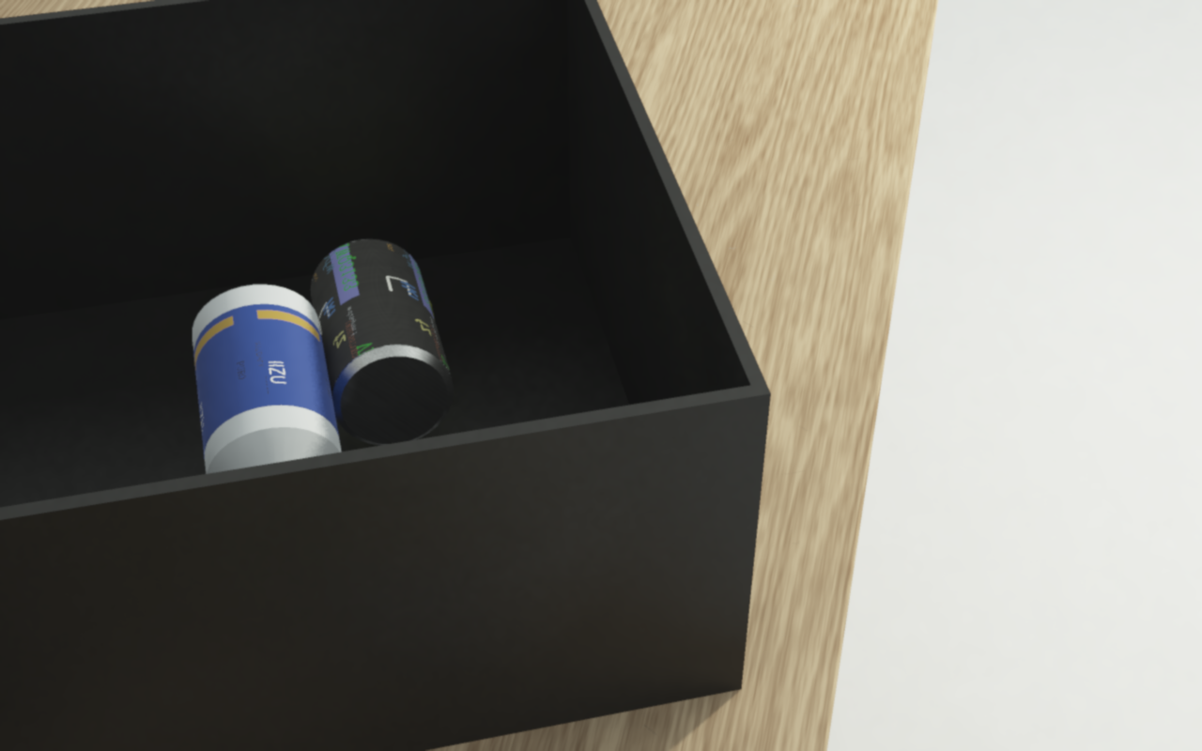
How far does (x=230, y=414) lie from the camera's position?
84.8cm

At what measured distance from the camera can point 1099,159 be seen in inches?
100.69

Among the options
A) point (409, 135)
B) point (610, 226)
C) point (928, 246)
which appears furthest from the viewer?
point (928, 246)

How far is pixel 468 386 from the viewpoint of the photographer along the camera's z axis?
1065mm

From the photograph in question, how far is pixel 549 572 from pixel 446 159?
0.395 metres

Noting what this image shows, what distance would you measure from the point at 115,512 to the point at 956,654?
1343 millimetres

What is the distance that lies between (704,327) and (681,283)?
43 millimetres

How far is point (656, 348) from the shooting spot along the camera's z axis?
3.093 feet

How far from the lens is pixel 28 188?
1.047 metres

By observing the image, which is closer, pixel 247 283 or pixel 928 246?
pixel 247 283

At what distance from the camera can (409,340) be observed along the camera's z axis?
2.952ft

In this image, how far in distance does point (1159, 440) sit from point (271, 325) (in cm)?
152.0

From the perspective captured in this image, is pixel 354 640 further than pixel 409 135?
No

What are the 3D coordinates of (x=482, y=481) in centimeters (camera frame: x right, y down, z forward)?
(-5.2, 4.7, 74.4)

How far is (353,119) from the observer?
1068 millimetres

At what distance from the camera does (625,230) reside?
38.46 inches

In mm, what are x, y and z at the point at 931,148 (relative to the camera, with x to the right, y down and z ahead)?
(505, -347, 2576)
